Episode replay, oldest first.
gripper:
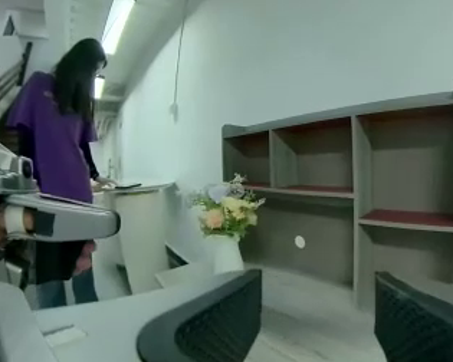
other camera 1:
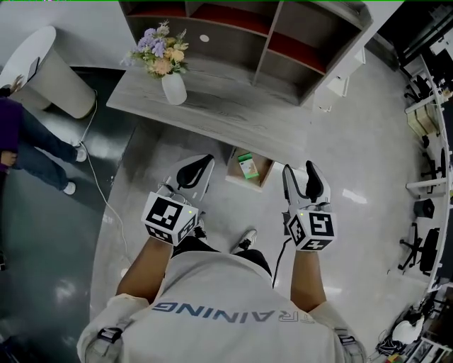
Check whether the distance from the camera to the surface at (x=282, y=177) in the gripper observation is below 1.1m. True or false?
true
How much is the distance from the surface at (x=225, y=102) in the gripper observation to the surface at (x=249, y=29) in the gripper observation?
The vector from the surface at (x=225, y=102) in the gripper observation to the surface at (x=249, y=29) in the gripper observation has a length of 0.410m.
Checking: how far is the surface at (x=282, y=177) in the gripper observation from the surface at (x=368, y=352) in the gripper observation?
A straight line from the surface at (x=282, y=177) in the gripper observation to the surface at (x=368, y=352) in the gripper observation would be 0.571m long.
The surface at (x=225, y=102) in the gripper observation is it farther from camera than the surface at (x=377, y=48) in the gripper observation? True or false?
true
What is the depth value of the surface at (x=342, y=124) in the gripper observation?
The distance from the camera to the surface at (x=342, y=124) in the gripper observation is 0.547m.
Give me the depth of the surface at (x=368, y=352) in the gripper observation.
Looking through the camera, the surface at (x=368, y=352) in the gripper observation is about 0.325m away.
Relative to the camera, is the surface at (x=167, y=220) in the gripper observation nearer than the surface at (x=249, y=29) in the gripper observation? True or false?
false
